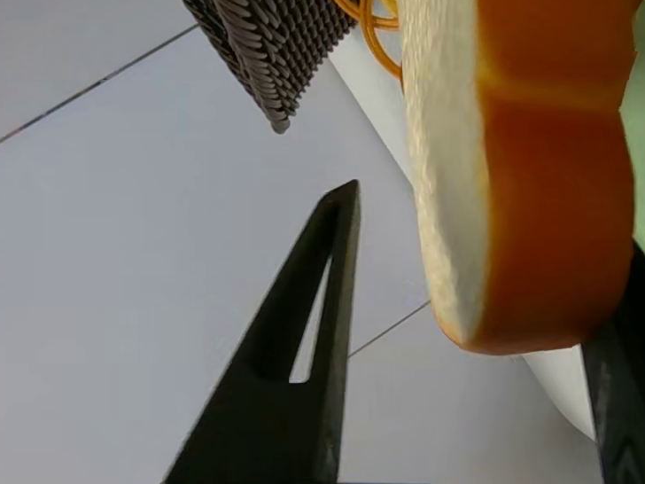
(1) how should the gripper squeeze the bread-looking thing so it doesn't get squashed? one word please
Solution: gently
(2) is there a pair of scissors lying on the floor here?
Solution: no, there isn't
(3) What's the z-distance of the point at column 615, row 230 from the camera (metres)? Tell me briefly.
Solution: The point at column 615, row 230 sits about 0.083 meters away.
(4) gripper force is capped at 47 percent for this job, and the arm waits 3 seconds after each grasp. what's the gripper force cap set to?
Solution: 47 percent
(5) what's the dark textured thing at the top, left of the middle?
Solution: the corner of something woven, like wicker
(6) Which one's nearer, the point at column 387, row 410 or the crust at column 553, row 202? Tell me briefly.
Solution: The crust at column 553, row 202 is closer.
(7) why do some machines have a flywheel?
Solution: it stores spinning energy so the machine runs more smoothly.
